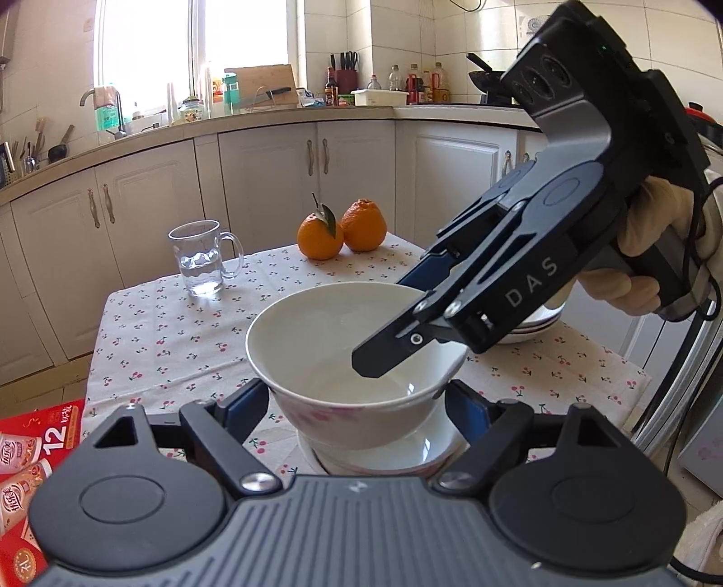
- Compute the depth of point <199, 332> in camera coordinates. I need it in mm.
- approximately 389 mm
- Compute the depth of point <188, 172> in camera coordinates. I need it in mm.
- approximately 997 mm
- Compute the depth of point <282, 540> in camera coordinates. I need it in mm.
- approximately 42 mm
